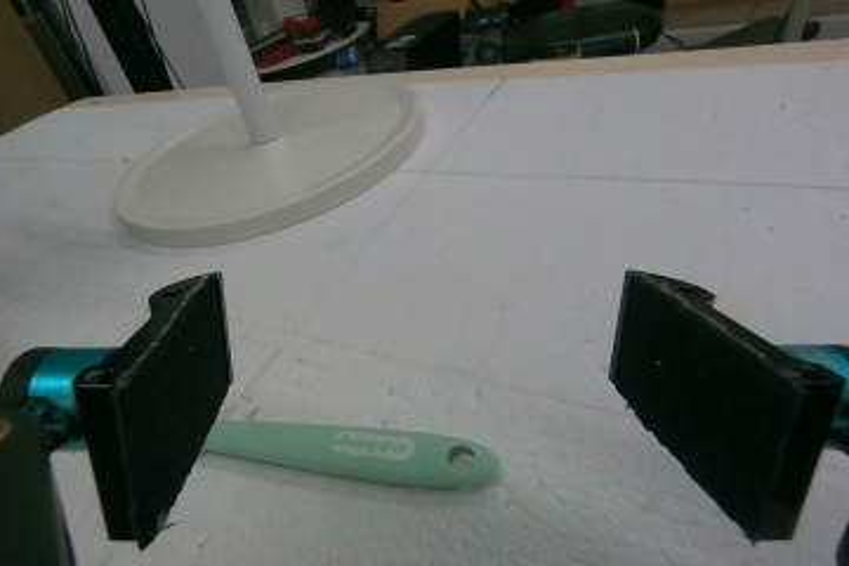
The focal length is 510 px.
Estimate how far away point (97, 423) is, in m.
0.064
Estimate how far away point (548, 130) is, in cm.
27.6
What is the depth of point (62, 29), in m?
1.291
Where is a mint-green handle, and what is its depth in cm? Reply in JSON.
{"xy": [406, 458], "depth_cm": 13.5}
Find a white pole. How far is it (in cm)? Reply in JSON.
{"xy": [241, 88], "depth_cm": 31.3}
